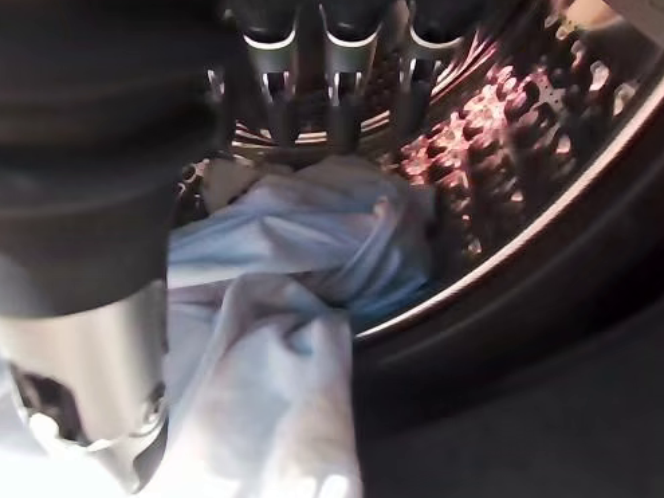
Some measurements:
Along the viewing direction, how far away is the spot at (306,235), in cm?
23.9 cm.
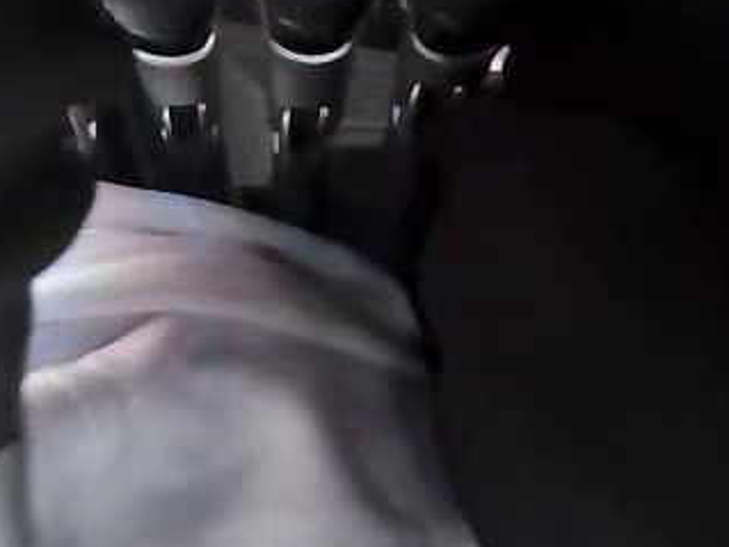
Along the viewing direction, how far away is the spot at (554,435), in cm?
10.3 cm.
